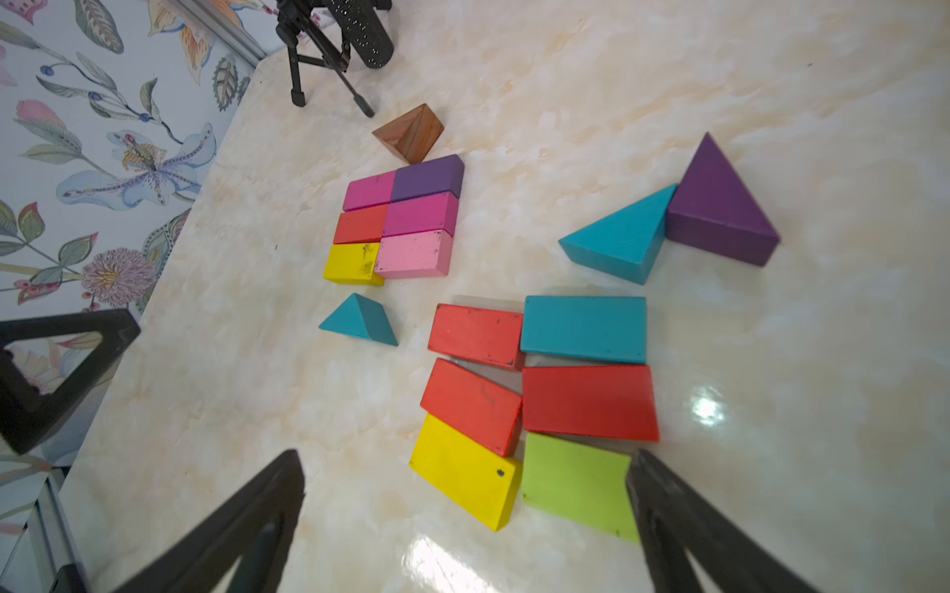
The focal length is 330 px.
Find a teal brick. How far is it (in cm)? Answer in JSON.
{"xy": [595, 328], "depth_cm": 16.6}
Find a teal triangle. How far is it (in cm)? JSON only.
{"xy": [357, 319], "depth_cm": 23.0}
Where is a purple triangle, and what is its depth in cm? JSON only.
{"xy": [717, 219], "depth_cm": 14.1}
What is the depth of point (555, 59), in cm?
25.7
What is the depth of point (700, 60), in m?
0.200
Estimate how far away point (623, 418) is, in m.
0.149
